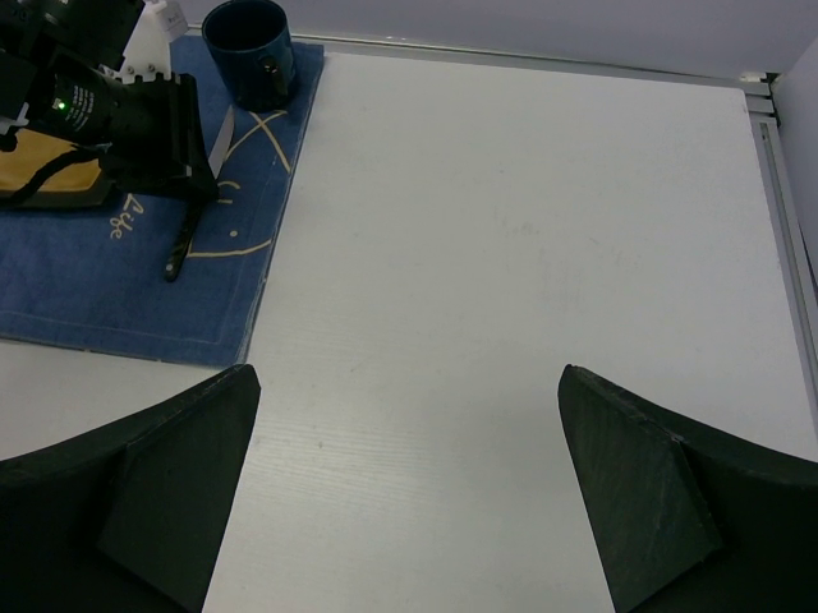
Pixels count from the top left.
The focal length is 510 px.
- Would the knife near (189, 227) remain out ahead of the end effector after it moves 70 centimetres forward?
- no
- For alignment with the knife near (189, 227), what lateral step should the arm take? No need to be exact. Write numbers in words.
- left by twenty-one centimetres
